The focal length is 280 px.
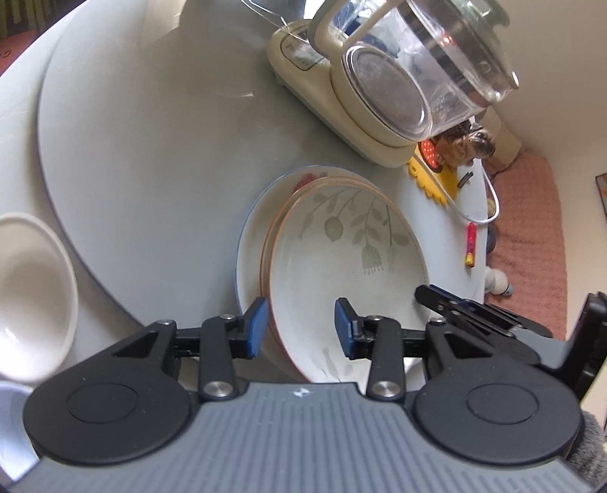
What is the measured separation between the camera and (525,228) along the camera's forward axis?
1.279 meters

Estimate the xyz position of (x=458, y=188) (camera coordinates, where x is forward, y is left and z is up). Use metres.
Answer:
(0.473, -0.291, 0.107)

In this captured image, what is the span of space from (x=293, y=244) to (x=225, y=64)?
0.729 ft

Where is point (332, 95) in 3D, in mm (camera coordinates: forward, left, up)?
(286, -33, 169)

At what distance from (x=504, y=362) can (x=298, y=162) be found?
0.880 feet

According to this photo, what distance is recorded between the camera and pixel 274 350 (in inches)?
7.76

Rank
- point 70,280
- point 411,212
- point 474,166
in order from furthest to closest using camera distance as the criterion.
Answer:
point 474,166
point 411,212
point 70,280

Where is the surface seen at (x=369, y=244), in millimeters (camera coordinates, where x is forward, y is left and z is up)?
(286, -67, 2)

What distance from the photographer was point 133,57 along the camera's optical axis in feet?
0.689

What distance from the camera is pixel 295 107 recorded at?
0.995 feet

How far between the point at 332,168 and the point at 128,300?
21.5cm

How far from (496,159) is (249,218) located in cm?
185.6

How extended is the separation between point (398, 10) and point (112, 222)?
31.5 centimetres

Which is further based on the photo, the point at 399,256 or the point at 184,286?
the point at 399,256

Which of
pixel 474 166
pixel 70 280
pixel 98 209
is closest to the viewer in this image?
pixel 70 280

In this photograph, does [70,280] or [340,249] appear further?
[340,249]

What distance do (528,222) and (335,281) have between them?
1652 millimetres

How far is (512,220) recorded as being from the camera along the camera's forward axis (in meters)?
1.345

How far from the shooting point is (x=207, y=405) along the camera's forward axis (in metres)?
0.054

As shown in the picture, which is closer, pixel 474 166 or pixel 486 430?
pixel 486 430

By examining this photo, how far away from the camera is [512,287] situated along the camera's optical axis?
3.925 ft

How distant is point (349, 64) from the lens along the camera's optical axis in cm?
26.8

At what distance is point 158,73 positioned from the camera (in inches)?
8.80
